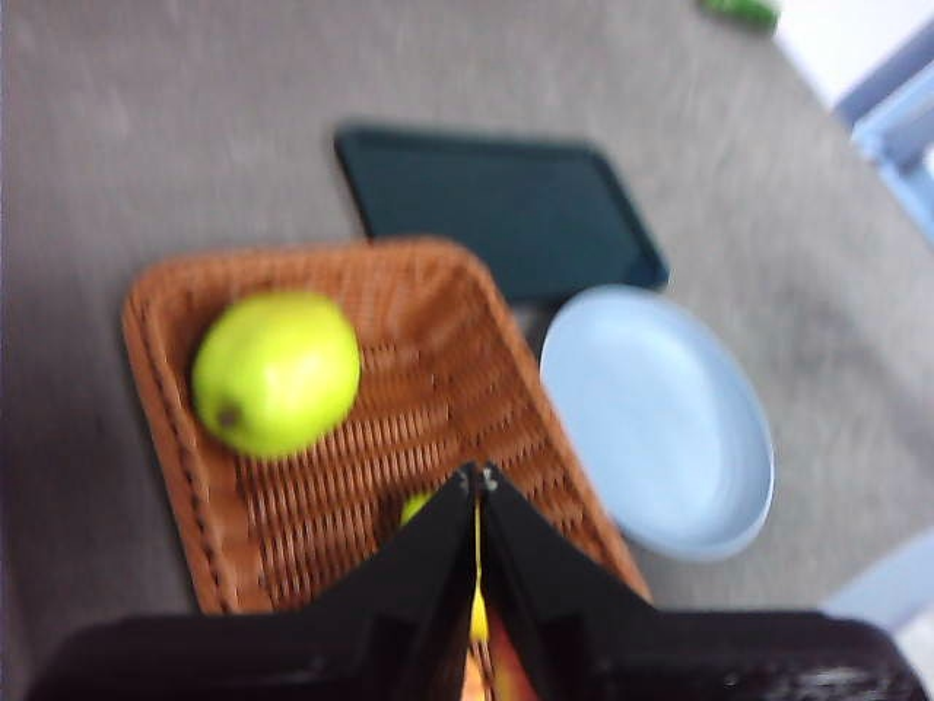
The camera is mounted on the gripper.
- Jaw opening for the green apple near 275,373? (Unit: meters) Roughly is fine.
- 0.07 m
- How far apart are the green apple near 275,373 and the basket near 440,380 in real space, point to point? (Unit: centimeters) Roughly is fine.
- 14 cm
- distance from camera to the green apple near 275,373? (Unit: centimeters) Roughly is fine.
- 28 cm
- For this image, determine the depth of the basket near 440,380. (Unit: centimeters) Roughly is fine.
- 41 cm
